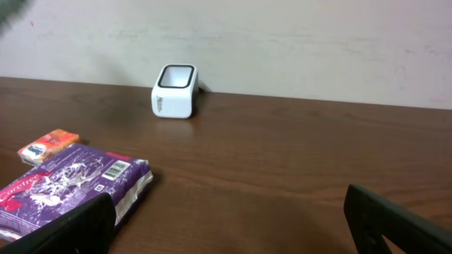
Which is nearer the left edge of the frame, the barcode or the orange-red pack?
1) the orange-red pack
2) the barcode
1
Working rightmost-first in the camera view, which should be grasped before the other, the barcode or the orange-red pack?
1) the orange-red pack
2) the barcode
2
